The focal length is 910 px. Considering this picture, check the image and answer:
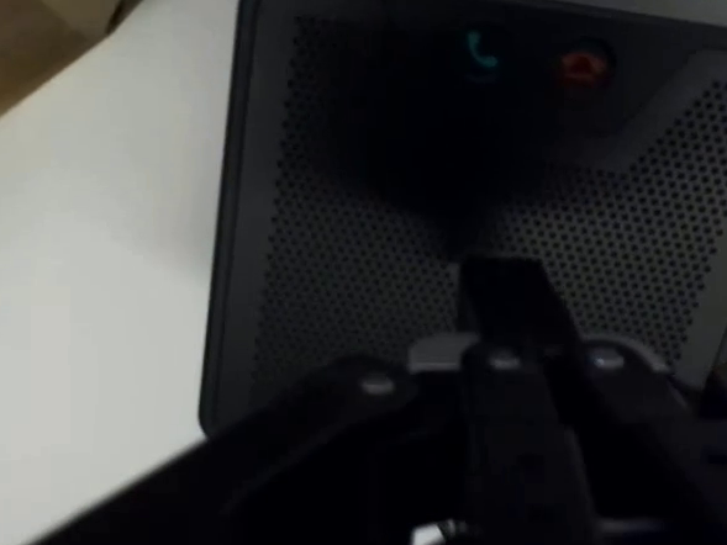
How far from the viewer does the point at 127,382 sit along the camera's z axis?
11.75 inches

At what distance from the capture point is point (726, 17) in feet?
0.604

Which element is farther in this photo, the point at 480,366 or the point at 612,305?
the point at 612,305

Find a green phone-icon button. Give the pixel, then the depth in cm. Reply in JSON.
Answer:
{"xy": [477, 49], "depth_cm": 17.4}

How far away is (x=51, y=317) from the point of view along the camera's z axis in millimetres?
287

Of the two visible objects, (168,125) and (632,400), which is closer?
(632,400)

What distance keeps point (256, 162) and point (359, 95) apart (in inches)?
0.97

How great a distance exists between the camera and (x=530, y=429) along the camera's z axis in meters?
0.105

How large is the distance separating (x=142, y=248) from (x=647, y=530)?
0.205 meters

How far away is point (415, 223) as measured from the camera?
0.189 metres

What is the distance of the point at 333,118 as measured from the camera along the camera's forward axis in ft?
0.581

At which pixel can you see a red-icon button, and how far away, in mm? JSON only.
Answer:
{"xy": [584, 65], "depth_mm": 178}

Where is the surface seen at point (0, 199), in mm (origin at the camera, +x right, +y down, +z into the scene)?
(-109, -22, 269)

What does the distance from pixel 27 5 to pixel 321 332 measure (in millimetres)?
92

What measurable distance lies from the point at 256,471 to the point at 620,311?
0.406ft

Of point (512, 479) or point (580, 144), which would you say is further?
point (580, 144)

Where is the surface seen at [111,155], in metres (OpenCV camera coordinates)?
(-0.074, -0.034, 0.262)

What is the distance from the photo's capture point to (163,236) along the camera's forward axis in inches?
10.80

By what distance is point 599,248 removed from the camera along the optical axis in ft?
0.641
